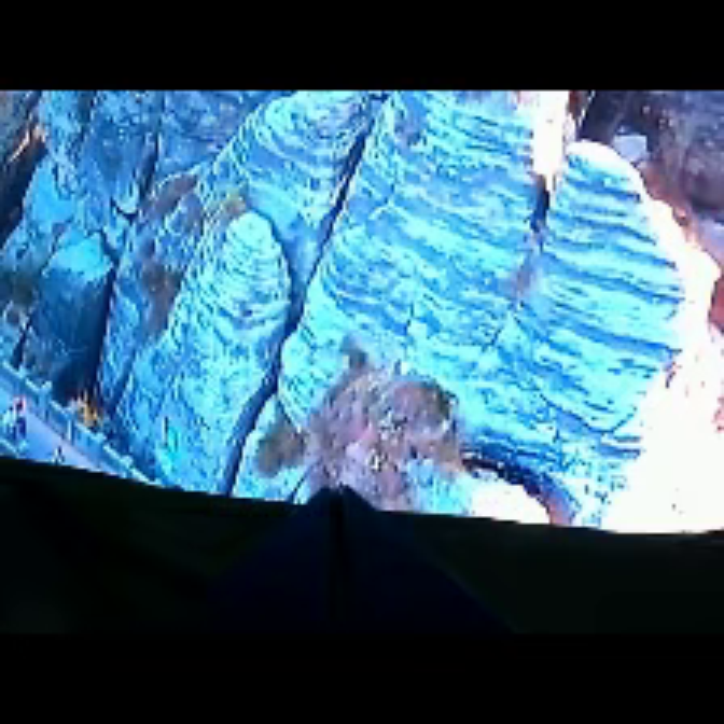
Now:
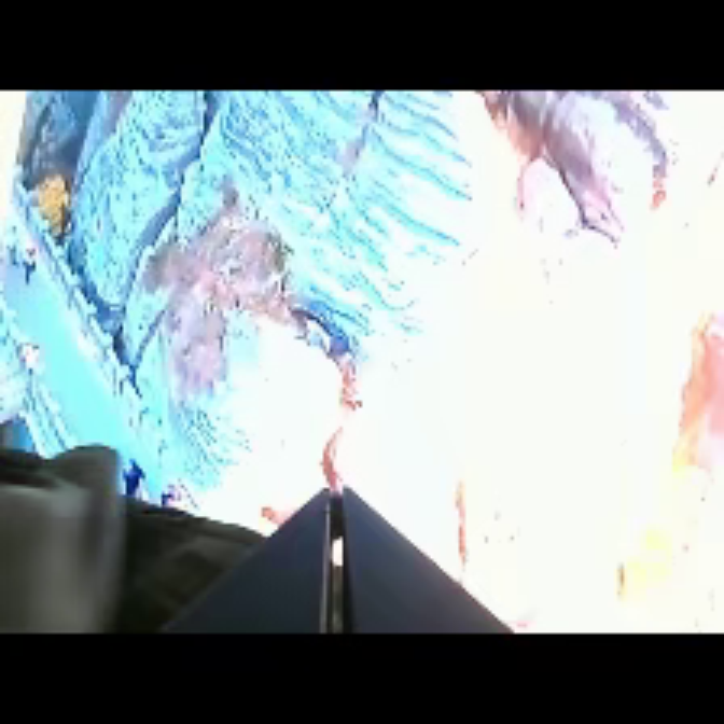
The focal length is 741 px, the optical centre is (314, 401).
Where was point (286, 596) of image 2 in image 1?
on the gripper
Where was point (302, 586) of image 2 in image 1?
on the gripper
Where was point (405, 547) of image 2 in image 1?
on the gripper
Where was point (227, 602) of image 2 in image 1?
on the gripper
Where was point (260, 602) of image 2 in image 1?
on the gripper
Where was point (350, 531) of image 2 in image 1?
on the gripper
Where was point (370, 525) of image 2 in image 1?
on the gripper
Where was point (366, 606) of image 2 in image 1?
on the gripper
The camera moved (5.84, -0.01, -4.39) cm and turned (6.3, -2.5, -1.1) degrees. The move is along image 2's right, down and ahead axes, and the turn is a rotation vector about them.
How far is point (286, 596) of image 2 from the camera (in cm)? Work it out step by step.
In image 1: it moves with the camera, so can't triangulate
Depth ≈ 11.1 cm
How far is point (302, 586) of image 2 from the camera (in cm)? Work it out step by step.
In image 1: it moves with the camera, so can't triangulate
Depth ≈ 11.5 cm
